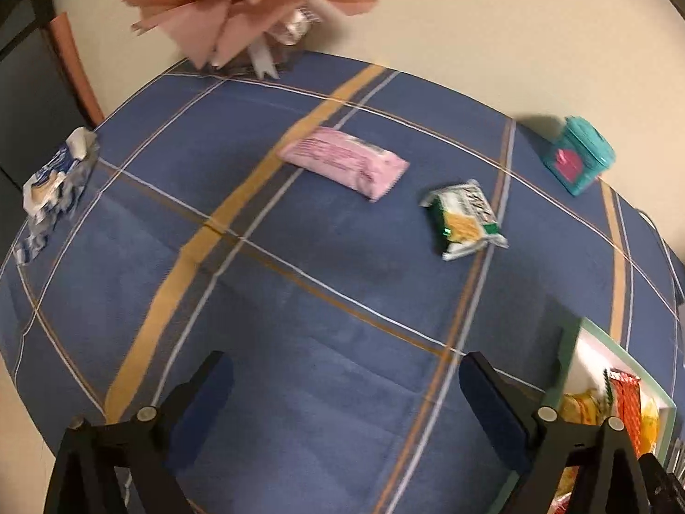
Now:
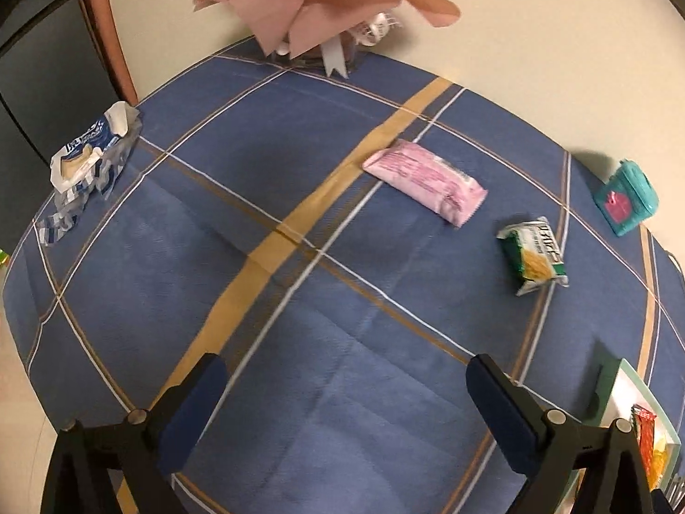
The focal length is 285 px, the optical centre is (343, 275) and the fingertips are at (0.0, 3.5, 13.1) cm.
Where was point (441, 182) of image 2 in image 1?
[352, 159]
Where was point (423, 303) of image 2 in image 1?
[340, 276]
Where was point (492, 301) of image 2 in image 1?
[417, 268]
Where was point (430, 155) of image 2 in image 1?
[343, 136]
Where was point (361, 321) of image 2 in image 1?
[279, 298]
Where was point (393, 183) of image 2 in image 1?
[310, 167]
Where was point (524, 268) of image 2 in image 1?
[449, 231]
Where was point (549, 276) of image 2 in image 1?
[478, 237]
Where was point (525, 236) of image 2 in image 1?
[449, 199]
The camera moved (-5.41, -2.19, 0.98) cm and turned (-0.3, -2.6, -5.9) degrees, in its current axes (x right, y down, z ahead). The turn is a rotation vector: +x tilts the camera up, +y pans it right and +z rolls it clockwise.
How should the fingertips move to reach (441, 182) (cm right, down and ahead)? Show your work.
Match in image 1: (352, 159)
Lens distortion: too large to triangulate
Depth by eye ≈ 22.2 cm
Right of the camera ≈ 8.2 cm
Down from the camera ≈ -7.8 cm
From the fingertips = (right, down, depth) - fingertips = (8.2, -7.8, 22.2) - (0.0, 3.5, 13.1) = (8.2, -11.3, 9.1) cm
If I closed now, would that point be between the fingertips? no
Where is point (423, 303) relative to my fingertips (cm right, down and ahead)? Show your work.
Match in image 1: (340, 276)
Lens distortion: small
Corrected for the turn = (340, 276) rotated by (0.3, 2.6, 5.9) degrees = (353, 275)
Disparity in x = 353 - 423 = -70 px
Pixels from centre = 353 - 343 = 10 px
Depth = (focal length · move right - pixels from centre · move ahead) / disparity = (285 · (-5.41) - 10 · 0.98) / (-70) = (-1541.85 - 9.8) / (-70) = -1551.65 / (-70) = 22.2 cm
Right of the camera ≈ 6.3 cm
Down from the camera ≈ 2.3 cm
From the fingertips = (right, down, depth) - fingertips = (6.3, 2.3, 22.2) - (0.0, 3.5, 13.1) = (6.3, -1.2, 9.1) cm
If I closed now, would that point be between the fingertips? no
